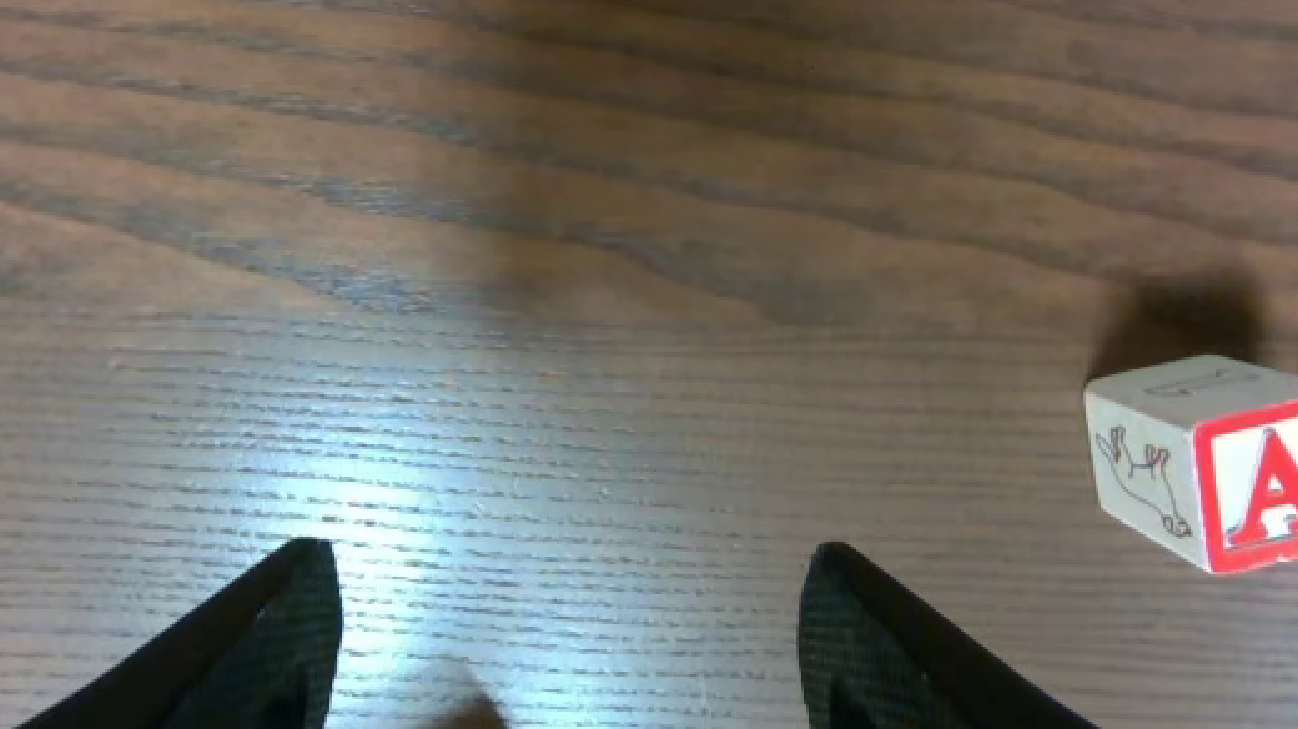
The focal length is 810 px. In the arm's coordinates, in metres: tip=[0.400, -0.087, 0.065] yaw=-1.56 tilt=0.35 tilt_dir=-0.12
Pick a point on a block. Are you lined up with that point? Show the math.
Block: at (1219, 433)
Going straight down, the gripper lands at: (543, 416)
Gap right in the picture ≈ 0.119 m
Gap up in the picture ≈ 0.005 m (measured parallel to the ground, though from here the point appears below the landing spot)
Picture right, in the arm's axes = (cos(yaw), sin(yaw)) = (cos(-1.56), sin(-1.56)) = (0.011, -1.000)
Picture up, in the arm's axes = (-sin(yaw), cos(yaw)) = (1.000, 0.011)
Move = gap right × picture right + gap up × picture up = 0.119 × (0.011, -1.000) + 0.005 × (1.000, 0.011) = (0.006, -0.119) m
Target = tip + move = (0.400, -0.087) + (0.006, -0.119) = (0.406, -0.206) m
Distance to move = √(0.006² + (-0.119)²) = 0.119 m
Lined up (within 0.02 m)? 0.119 ≥ 0.02, so no
